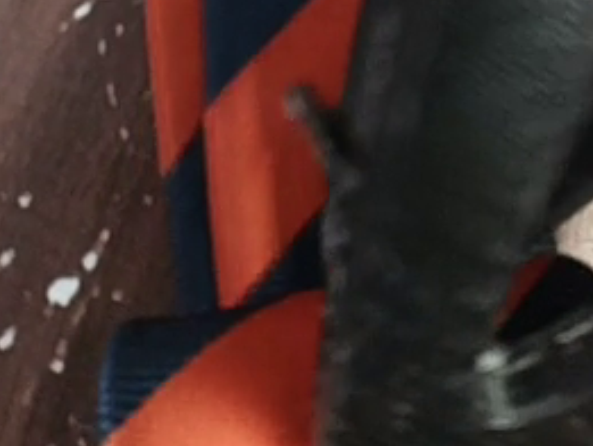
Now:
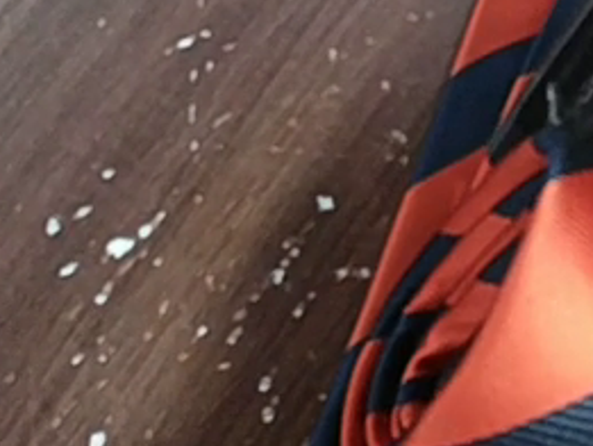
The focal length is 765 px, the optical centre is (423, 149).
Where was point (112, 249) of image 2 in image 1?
[55, 296]
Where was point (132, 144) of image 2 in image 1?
[47, 154]
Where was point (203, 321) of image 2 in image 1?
hidden
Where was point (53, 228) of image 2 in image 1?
out of view
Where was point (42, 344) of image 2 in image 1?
out of view
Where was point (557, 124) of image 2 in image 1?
moved
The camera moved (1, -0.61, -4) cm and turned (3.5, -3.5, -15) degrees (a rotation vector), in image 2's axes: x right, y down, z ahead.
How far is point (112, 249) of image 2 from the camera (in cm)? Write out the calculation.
In image 1: (55, 296)
Lens distortion: too large to triangulate
Depth ≈ 14.8 cm
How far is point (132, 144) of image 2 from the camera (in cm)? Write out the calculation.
In image 1: (47, 154)
Lens distortion: too large to triangulate
Depth ≈ 15.8 cm
